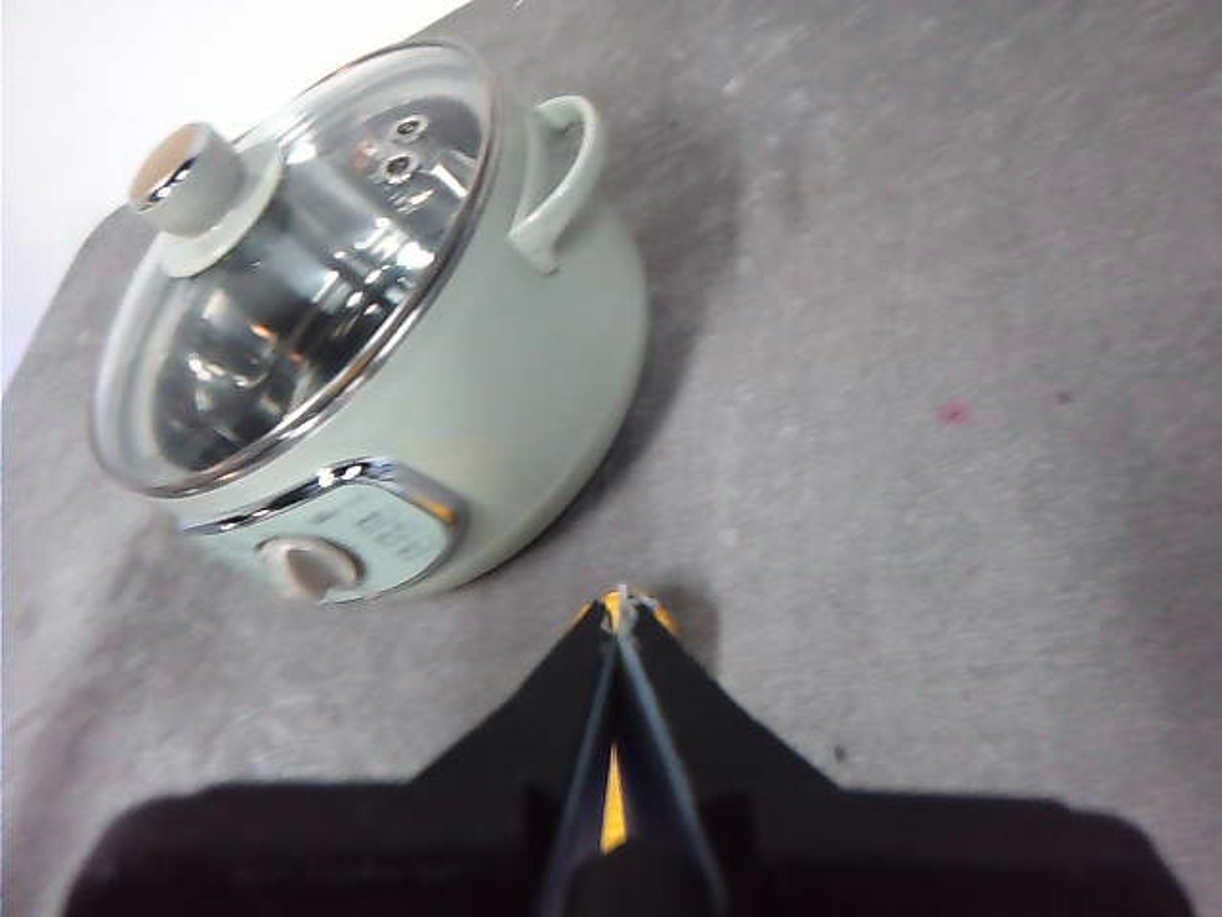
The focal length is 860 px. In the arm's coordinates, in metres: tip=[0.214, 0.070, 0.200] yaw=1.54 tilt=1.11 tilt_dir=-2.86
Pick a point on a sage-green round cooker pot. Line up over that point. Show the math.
Sage-green round cooker pot: pixel (371, 362)
Where the gripper would land: (956, 898)
Offset right in the image ≈ -0.133 m
Offset up in the image ≈ 0.159 m
Image right, in the arm's axes = (cos(yaw), sin(yaw)) = (cos(1.54), sin(1.54)) = (0.031, 1.000)
Image up, in the arm's axes = (-sin(yaw), cos(yaw)) = (-1.000, 0.031)
Move = offset right × image right + offset up × image up = -0.133 × (0.031, 1.000) + 0.159 × (-1.000, 0.031) = (-0.163, -0.128) m
New position = tip + move = (0.214, 0.070) + (-0.163, -0.128) = (0.051, -0.058) m
Distance to move = √((-0.163)² + (-0.128)²) = 0.207 m
Lined up to begin with (within 0.02 m)? 0.207 ≥ 0.02, so no
